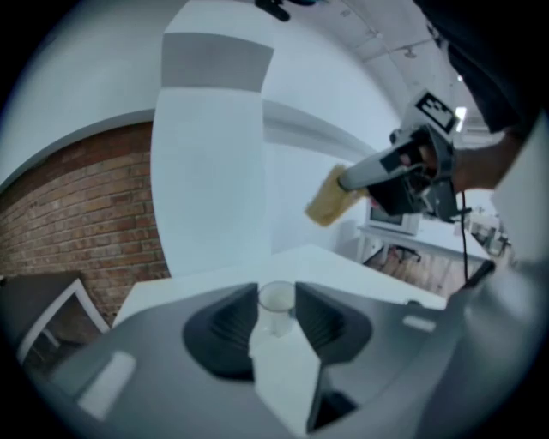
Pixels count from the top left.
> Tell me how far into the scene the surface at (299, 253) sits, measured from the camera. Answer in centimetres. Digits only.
58.7
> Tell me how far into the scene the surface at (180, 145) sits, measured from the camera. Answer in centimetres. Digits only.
33.7
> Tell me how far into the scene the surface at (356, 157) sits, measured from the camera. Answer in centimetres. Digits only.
96.8
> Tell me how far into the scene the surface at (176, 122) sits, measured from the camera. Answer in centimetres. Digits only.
31.0
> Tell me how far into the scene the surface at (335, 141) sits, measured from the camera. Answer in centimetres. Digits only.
81.4
